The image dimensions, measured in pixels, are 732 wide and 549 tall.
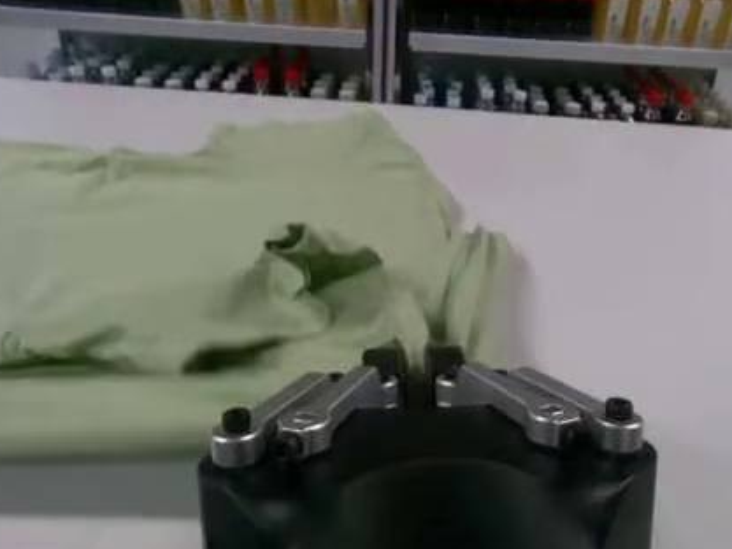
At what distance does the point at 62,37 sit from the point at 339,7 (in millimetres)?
881

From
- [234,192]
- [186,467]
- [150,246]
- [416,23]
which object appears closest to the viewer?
[186,467]

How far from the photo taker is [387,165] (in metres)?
0.460

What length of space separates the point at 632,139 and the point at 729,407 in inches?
14.87

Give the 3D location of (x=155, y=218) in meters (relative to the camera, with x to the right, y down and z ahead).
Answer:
(-0.136, -0.037, 0.397)

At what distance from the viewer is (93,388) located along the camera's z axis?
272 mm

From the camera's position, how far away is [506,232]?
39.7 centimetres

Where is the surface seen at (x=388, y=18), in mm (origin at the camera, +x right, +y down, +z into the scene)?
(50, -537, 1215)

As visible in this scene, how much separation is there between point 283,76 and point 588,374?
1.321 meters

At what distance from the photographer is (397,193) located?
0.419 m

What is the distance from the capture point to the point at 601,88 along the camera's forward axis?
1.490 m

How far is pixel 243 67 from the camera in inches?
60.65

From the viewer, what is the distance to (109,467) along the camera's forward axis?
0.260 meters

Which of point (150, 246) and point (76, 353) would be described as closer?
point (76, 353)

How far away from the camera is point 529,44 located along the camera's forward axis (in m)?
1.268

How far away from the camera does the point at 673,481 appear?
0.732 ft

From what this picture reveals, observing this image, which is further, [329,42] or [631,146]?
[329,42]

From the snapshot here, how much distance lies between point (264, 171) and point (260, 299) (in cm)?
19.2

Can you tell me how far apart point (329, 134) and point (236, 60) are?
1.234m

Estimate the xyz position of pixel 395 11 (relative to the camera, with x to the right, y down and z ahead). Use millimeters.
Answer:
(65, -548, 1204)

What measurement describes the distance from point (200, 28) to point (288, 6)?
202 millimetres

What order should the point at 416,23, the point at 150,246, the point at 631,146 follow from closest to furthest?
the point at 150,246 → the point at 631,146 → the point at 416,23

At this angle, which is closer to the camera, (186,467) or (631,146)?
(186,467)
